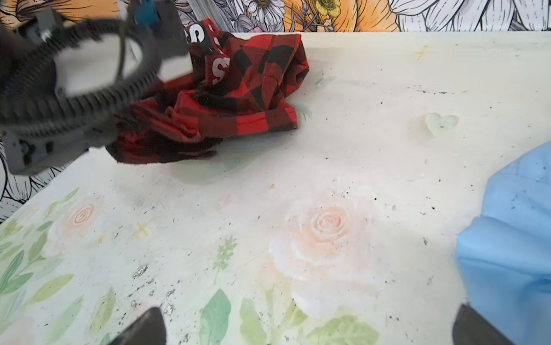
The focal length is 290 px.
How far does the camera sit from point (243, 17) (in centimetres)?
70.1

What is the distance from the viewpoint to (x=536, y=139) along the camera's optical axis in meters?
0.24

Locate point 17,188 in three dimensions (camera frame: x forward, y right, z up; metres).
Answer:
(0.604, -0.474, -0.024)

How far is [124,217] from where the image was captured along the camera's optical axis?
421 mm

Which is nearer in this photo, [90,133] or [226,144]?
[90,133]

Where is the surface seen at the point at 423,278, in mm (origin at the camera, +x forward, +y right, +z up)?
(215, 113, -75)

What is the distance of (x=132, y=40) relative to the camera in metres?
0.21

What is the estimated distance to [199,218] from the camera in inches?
14.11

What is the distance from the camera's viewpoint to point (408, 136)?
0.976 feet

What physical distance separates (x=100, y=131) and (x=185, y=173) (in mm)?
201

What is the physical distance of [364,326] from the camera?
0.21 m

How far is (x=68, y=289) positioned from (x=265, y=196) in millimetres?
254

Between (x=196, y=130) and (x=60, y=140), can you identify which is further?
(x=196, y=130)

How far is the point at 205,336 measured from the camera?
0.27m

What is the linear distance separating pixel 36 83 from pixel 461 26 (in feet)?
1.58

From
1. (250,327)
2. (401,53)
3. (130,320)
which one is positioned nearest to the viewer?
(250,327)

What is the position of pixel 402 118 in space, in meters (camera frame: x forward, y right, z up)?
(0.317, 0.146, 0.057)

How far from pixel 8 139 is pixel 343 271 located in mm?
262

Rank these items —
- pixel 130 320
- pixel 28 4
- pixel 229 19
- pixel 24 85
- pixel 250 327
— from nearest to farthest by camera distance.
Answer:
pixel 24 85 → pixel 250 327 → pixel 130 320 → pixel 28 4 → pixel 229 19

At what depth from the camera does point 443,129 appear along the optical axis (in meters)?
0.28

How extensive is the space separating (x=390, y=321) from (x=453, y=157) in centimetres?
15.2

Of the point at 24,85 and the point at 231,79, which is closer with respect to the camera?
the point at 24,85

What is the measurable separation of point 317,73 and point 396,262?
0.31 m
